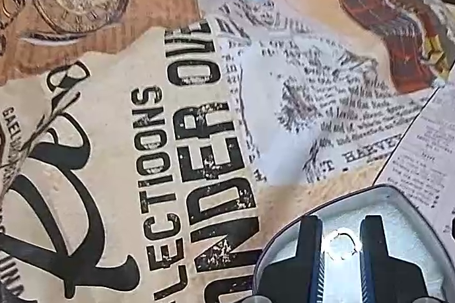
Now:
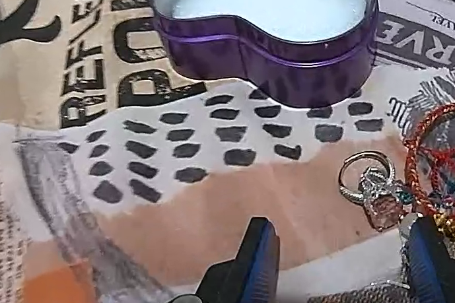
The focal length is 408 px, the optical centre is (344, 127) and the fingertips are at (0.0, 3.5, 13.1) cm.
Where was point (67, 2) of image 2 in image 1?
[138, 240]
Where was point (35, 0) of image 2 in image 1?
[100, 231]
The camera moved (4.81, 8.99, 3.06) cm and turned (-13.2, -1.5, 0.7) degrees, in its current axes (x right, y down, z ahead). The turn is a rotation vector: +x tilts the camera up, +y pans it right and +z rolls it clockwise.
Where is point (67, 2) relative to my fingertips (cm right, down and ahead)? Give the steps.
Same point in image 1: (138, 240)
Lens distortion: too large to triangulate
Estimated depth ≈ 18.7 cm
Right of the camera ≈ -16.0 cm
Down from the camera ≈ -7.2 cm
From the fingertips = (right, down, depth) - fingertips = (-16.0, -7.2, 18.7) - (0.0, 3.5, 13.1) = (-16.0, -10.7, 5.6) cm
Would closing now pinch that exact spot? no
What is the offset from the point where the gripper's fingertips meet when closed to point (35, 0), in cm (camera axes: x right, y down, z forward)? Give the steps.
Same point in image 1: (100, 231)
Lens distortion: too large to triangulate
Estimated depth ≈ 18.0 cm
Right of the camera ≈ -18.3 cm
Down from the camera ≈ -7.5 cm
From the fingertips = (right, down, depth) - fingertips = (-18.3, -7.5, 18.0) - (0.0, 3.5, 13.1) = (-18.3, -11.0, 4.9) cm
Would closing now pinch that exact spot? no
